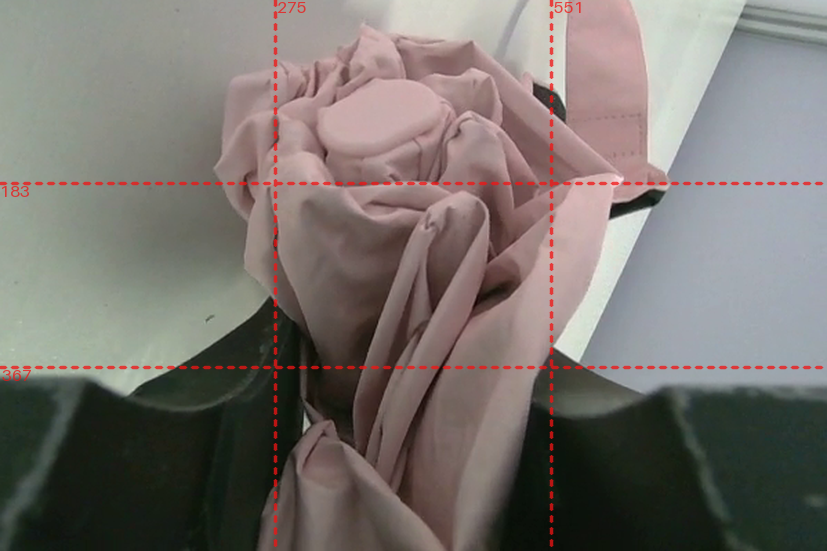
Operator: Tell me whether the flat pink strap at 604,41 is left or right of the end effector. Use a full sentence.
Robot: With respect to the fingers, the flat pink strap at 604,41 is located on the right.
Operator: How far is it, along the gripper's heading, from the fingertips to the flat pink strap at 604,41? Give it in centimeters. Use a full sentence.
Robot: The fingertips would draw level with the flat pink strap at 604,41 after a forward move of 11.1 cm.
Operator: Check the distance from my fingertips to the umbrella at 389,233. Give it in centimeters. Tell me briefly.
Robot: Distance from the fingertips to the umbrella at 389,233: 6.2 cm.
